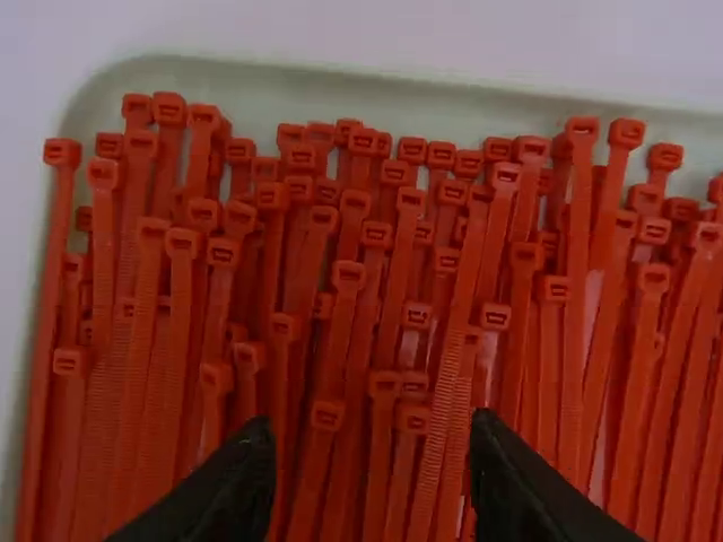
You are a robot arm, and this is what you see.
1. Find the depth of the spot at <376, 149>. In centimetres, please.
Approximately 14.1 centimetres.
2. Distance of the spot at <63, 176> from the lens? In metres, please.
Around 0.133 metres.
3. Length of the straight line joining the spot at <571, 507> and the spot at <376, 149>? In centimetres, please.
roughly 11.3 centimetres
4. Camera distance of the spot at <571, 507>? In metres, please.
The depth is 0.057 metres.
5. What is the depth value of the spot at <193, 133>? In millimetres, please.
Maybe 138 millimetres.
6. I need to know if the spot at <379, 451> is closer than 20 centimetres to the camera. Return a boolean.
True
